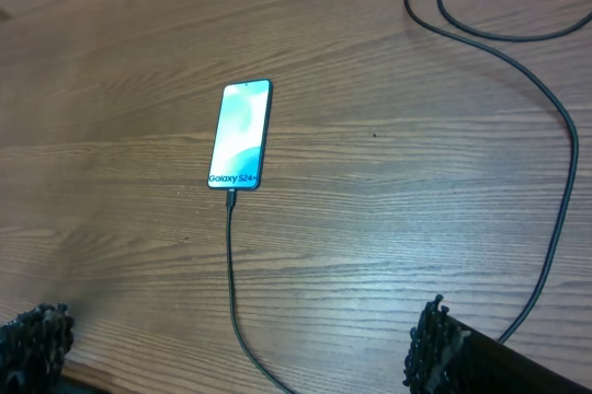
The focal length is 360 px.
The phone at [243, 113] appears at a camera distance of 490 mm.
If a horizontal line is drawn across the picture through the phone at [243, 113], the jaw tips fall below it.
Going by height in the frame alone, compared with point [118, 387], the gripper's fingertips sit higher.
